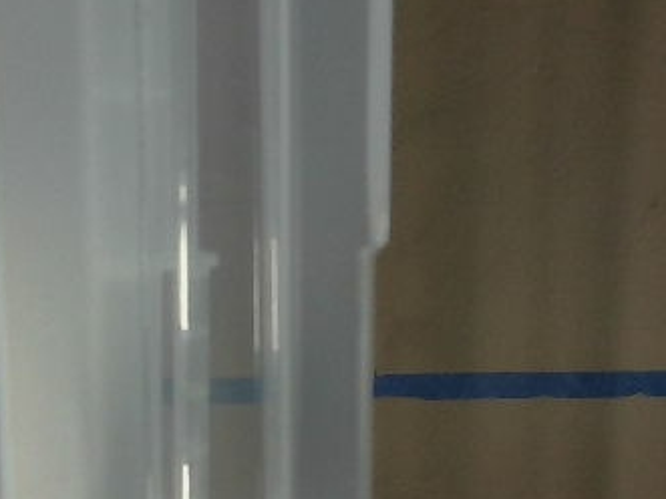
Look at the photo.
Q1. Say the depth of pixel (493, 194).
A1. approx. 33.3 cm

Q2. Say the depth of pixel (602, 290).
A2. approx. 34.1 cm

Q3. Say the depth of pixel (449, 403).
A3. approx. 34.3 cm

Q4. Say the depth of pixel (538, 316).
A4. approx. 34.1 cm

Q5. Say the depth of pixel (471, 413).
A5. approx. 34.4 cm

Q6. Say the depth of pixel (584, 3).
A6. approx. 32.7 cm

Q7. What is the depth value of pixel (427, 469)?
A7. approx. 34.5 cm

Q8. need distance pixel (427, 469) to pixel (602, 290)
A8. approx. 9.1 cm

